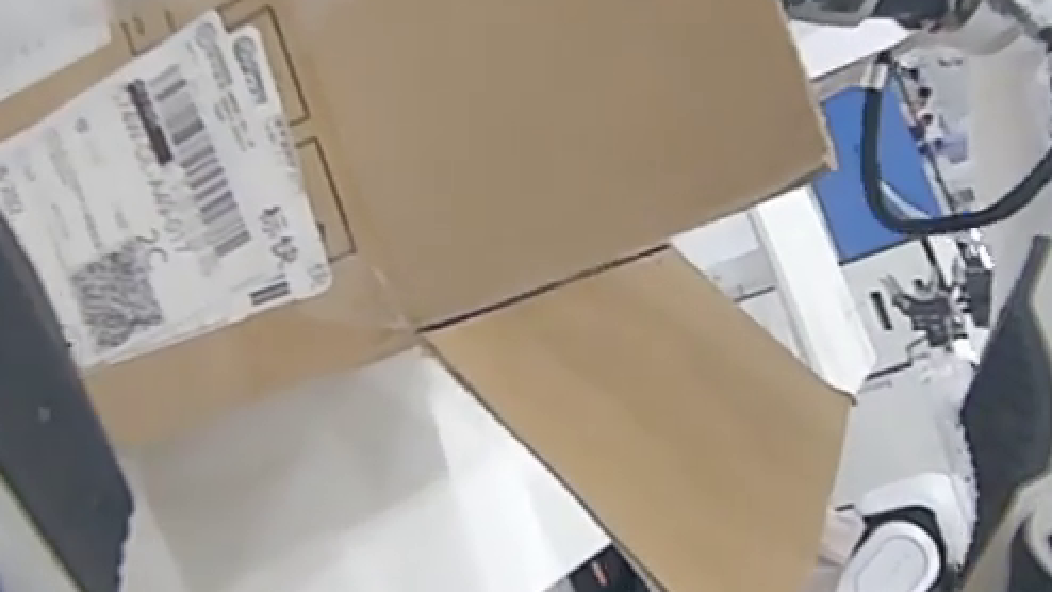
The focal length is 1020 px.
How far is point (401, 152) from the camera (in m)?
0.259
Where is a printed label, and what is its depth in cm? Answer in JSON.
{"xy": [158, 214], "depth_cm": 28.7}
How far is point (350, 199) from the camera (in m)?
0.265
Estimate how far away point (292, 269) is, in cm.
27.2
